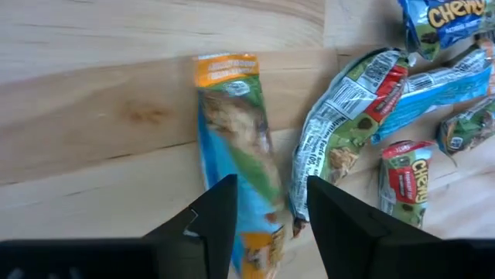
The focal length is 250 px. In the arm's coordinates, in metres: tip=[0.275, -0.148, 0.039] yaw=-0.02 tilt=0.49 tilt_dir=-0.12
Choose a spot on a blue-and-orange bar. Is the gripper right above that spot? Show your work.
Blue-and-orange bar: at (232, 132)
Spot straight below the gripper: (260, 175)
Offset right in the picture: about -0.010 m
Offset up in the picture: about 0.020 m
Picture right, in the arm's axes = (cos(yaw), sin(yaw)) = (cos(-0.02), sin(-0.02)) = (1.000, -0.020)
Picture up, in the arm's axes = (-sin(yaw), cos(yaw)) = (0.020, 1.000)
Move = offset right * picture right + offset up * picture up = -0.010 * (1.000, -0.020) + 0.020 * (0.020, 1.000) = (-0.010, 0.020) m
Target = tip + move = (0.275, -0.148) + (-0.010, 0.020) = (0.265, -0.128) m
Distance to move = sqrt((-0.010)^2 + 0.020^2) = 0.022 m
Lined up (within 0.02 m)? 0.022 >= 0.02, so no
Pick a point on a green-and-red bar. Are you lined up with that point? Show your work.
Green-and-red bar: at (340, 132)
Spot straight below the gripper: (260, 175)
Offset right in the picture: about 0.058 m
Offset up in the picture: about 0.008 m
Picture right, in the arm's axes = (cos(yaw), sin(yaw)) = (cos(-0.02), sin(-0.02)) = (1.000, -0.020)
Picture up, in the arm's axes = (-sin(yaw), cos(yaw)) = (0.020, 1.000)
Move = offset right * picture right + offset up * picture up = 0.058 * (1.000, -0.020) + 0.008 * (0.020, 1.000) = (0.058, 0.007) m
Target = tip + move = (0.275, -0.148) + (0.058, 0.007) = (0.333, -0.141) m
Distance to move = sqrt(0.058^2 + 0.007^2) = 0.058 m
Lined up (within 0.02 m)? 0.058 >= 0.02, so no
